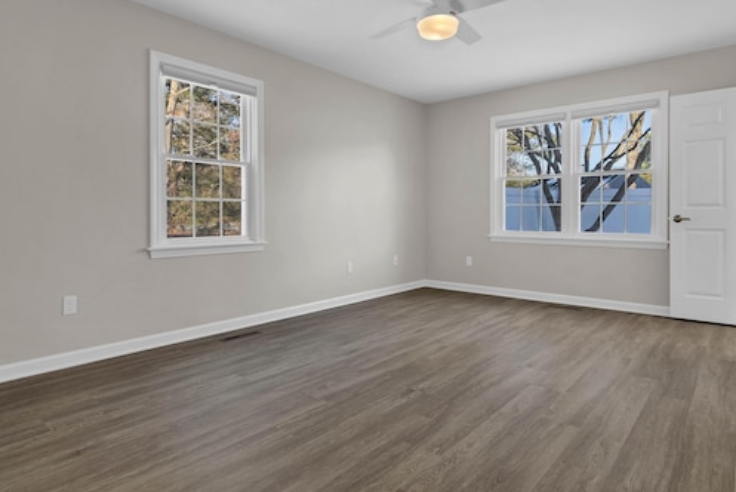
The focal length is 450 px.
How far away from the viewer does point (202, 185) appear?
405 cm

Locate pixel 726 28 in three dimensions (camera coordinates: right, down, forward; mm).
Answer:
(3136, -1898, 3761)

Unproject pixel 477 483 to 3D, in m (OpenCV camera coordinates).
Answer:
(0.44, 0.93, 1.84)

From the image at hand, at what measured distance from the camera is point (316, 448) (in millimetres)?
2131

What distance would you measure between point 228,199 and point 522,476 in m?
3.36

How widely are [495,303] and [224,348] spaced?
3182mm

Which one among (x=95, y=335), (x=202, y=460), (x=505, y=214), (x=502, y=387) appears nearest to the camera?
(x=202, y=460)

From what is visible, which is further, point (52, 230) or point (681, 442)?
point (52, 230)

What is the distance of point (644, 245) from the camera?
15.6 ft

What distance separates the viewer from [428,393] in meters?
2.74

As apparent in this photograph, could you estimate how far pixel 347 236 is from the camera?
17.7 ft

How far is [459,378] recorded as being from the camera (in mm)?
2976

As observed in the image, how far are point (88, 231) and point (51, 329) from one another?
694 millimetres

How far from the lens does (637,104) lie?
15.5 ft

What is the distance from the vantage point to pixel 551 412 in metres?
2.46

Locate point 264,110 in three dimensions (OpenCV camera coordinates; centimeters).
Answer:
(-101, -134, 440)

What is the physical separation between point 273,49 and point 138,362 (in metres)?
3.05

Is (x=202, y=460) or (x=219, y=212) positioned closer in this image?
(x=202, y=460)

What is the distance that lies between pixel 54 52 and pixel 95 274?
156 centimetres

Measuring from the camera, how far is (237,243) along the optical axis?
13.9 ft

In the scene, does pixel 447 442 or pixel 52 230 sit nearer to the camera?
pixel 447 442

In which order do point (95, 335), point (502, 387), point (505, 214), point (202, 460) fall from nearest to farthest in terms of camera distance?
point (202, 460) < point (502, 387) < point (95, 335) < point (505, 214)

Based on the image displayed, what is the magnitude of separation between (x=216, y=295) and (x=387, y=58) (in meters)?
2.91
